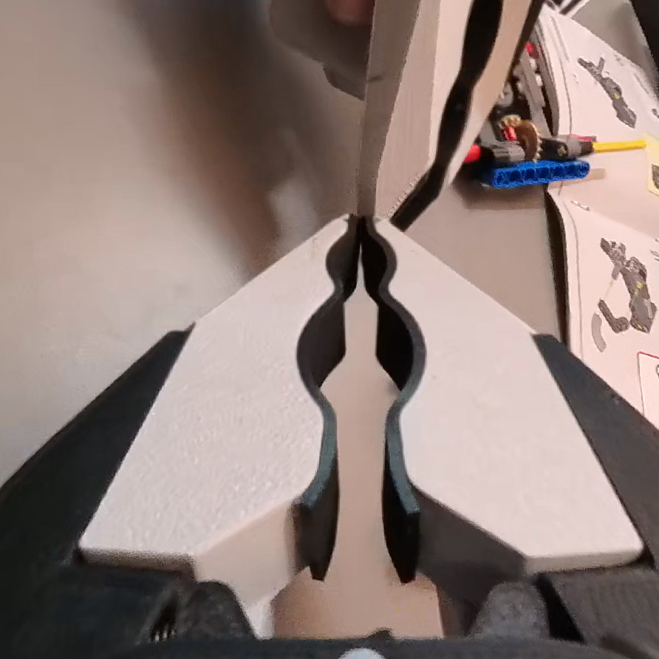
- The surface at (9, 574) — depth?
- 0.066 meters from the camera.
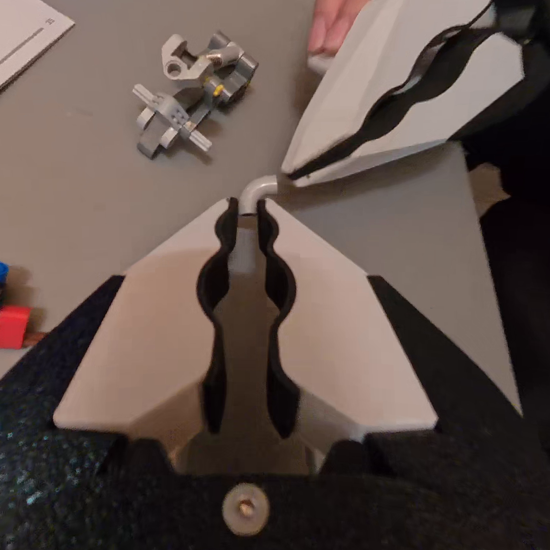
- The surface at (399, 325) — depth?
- 0.086 meters from the camera.
